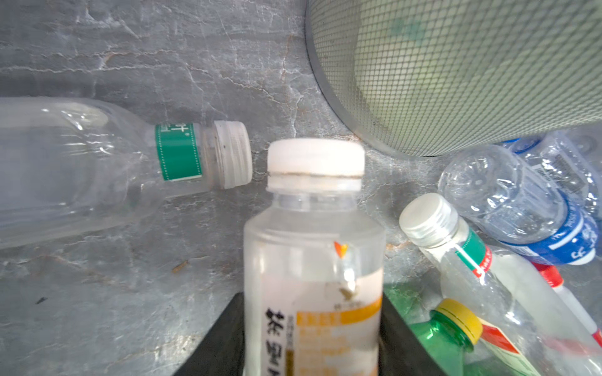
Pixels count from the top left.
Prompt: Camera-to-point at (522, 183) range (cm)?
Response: 16.7 cm

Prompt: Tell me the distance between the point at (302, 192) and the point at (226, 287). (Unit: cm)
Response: 11.7 cm

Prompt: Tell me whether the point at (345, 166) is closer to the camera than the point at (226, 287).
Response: Yes

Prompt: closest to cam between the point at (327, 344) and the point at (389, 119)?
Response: The point at (327, 344)

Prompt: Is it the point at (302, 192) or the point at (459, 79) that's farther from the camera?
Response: The point at (459, 79)

